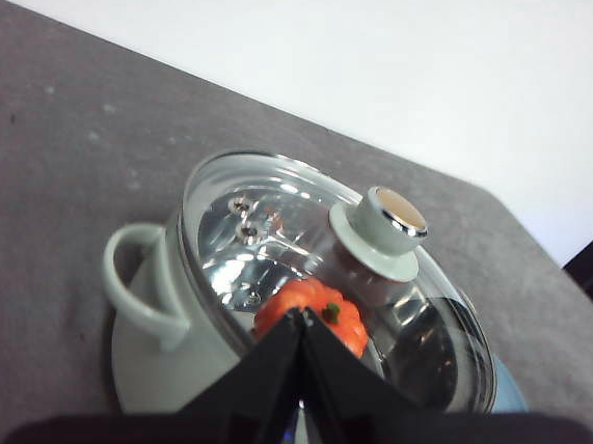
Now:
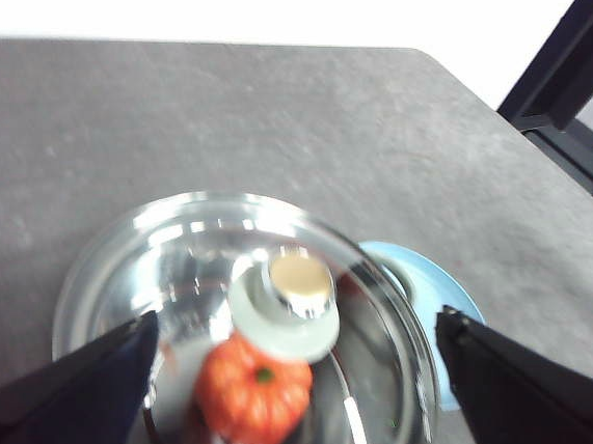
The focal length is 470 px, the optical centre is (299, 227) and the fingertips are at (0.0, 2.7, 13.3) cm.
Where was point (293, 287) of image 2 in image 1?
[394, 211]
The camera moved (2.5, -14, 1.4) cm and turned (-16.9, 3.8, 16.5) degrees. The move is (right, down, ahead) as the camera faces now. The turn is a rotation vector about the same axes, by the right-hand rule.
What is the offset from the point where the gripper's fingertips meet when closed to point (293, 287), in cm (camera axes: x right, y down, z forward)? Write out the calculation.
Match in image 1: (394, 211)
Lens distortion: small
Corrected for the turn = (394, 211) rotated by (16.9, -3.8, -16.5) degrees = (338, 45)
Disparity in y = 45 - 287 = -242 px
Pixels from centre = 45 - 227 = -182 px
Depth = (focal length * move down - pixels from centre * move ahead) / disparity = (470 * (-14) - (-182) * 1.4) / (-242) = (-6580 - (-254.8)) / (-242) = -6325.2 / (-242) = 26.1 cm
Right of the camera = (x - centre x) * depth / focal length = (293 - 299) * 26.1 / 470 = -0.3 cm
Down from the camera = (y - centre y) * depth / focal length = (287 - 227) * 26.1 / 470 = 3.3 cm
Offset = (right, down, depth) - fingertips = (-0.3, 3.3, 26.1) - (0.0, 2.7, 13.3) = (-0.3, 0.6, 12.8) cm
Between the fingers? no
